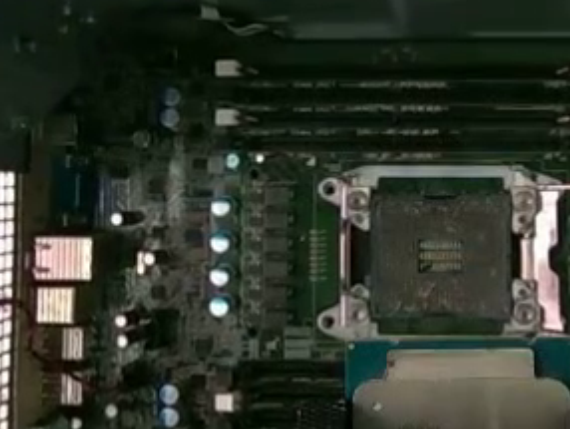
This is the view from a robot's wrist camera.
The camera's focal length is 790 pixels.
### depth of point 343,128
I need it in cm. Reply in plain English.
Seen from the camera, point 343,128 lies at a depth of 33.6 cm.

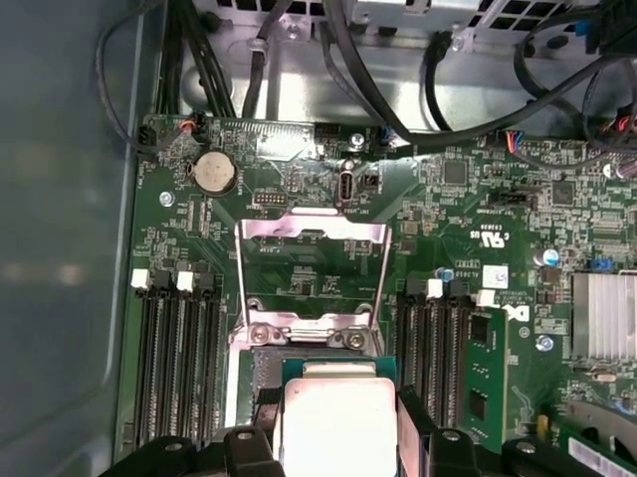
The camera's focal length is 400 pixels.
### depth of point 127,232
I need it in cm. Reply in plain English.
Seen from the camera, point 127,232 lies at a depth of 19.5 cm.

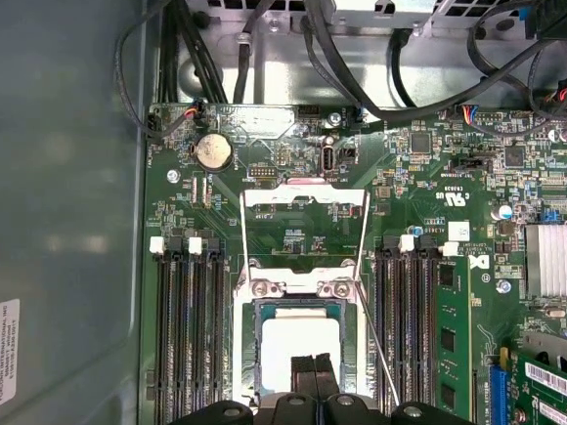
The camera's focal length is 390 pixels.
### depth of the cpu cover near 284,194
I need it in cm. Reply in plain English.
Seen from the camera, the cpu cover near 284,194 lies at a depth of 22.3 cm.

